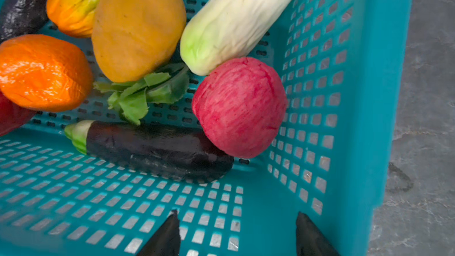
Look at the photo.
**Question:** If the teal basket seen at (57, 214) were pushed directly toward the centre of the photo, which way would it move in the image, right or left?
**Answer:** right

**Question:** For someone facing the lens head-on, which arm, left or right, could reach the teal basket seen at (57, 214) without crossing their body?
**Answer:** right

